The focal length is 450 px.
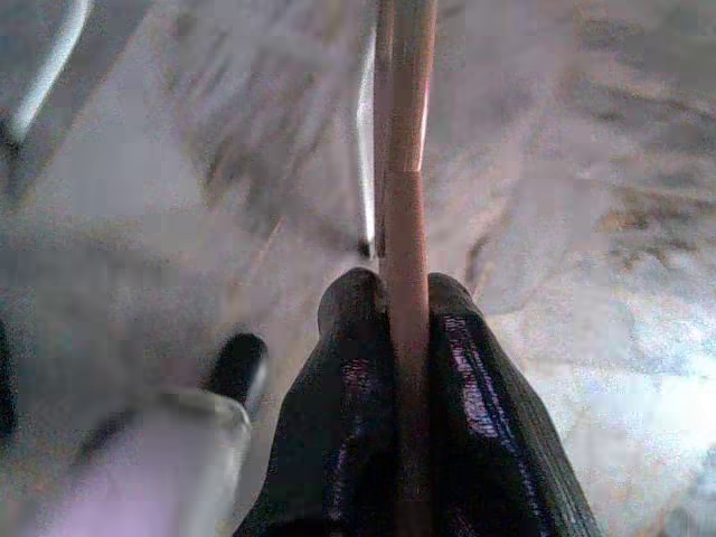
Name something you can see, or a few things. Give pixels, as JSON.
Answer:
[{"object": "hanger", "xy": [407, 135]}]

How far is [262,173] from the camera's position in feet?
2.170

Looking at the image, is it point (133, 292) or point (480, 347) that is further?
point (133, 292)

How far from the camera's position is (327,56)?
2.296 feet

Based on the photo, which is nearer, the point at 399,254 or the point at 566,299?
the point at 399,254

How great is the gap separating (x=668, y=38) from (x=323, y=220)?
0.783 m

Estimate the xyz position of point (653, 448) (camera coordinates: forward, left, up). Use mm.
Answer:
(722, -475, -296)

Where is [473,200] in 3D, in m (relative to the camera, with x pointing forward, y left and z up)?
(0.712, -0.182, 0.099)

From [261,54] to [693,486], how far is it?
96.4cm

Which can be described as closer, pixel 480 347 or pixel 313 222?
pixel 480 347

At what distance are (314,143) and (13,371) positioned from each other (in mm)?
503

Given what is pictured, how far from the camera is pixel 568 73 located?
0.813m

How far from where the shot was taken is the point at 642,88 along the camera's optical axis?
0.850 metres

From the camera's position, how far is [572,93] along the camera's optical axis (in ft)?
2.642

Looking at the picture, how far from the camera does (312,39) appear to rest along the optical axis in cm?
69.9

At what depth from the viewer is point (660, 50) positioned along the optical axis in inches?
34.26

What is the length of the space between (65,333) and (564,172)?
79.0 cm

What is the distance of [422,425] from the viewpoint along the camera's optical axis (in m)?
0.065
